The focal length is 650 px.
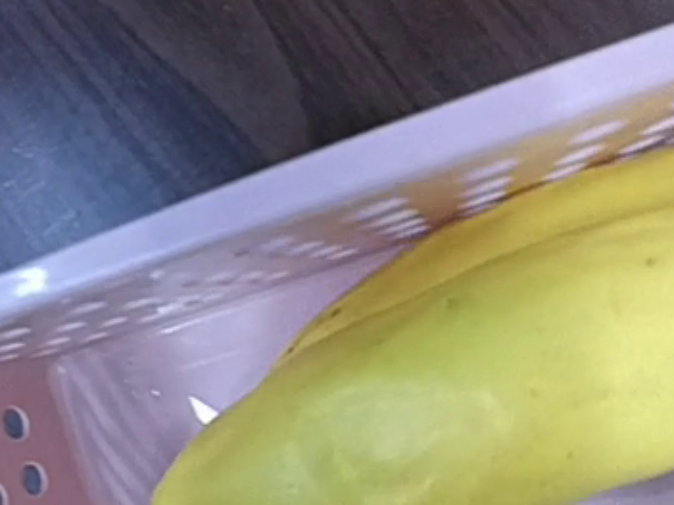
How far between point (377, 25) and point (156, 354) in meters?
0.096

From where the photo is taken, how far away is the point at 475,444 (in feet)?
0.213

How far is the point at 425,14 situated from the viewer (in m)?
0.146

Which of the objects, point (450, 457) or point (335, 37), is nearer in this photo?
point (450, 457)

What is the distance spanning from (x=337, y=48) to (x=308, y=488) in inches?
4.35

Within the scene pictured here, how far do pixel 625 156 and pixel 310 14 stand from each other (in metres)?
0.087

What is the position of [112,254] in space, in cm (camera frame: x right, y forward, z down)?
(-2.6, 7.2, 0.0)

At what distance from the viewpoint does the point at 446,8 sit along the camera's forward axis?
145 mm

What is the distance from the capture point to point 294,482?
0.068 m

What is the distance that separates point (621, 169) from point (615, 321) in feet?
0.122

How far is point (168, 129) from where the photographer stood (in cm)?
15.7

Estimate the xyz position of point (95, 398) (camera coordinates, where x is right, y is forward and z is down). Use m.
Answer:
(-0.062, 0.158, 0.039)

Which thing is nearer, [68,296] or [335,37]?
[68,296]

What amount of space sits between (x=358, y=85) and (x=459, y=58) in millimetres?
25

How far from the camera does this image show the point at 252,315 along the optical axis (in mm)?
151

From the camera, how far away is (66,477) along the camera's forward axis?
150 mm

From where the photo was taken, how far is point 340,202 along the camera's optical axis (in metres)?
0.069

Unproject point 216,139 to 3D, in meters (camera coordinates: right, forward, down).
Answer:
(-0.029, 0.155, -0.028)

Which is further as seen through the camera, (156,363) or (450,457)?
(156,363)

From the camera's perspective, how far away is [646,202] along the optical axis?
0.282 feet

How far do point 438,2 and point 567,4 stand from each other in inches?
1.23
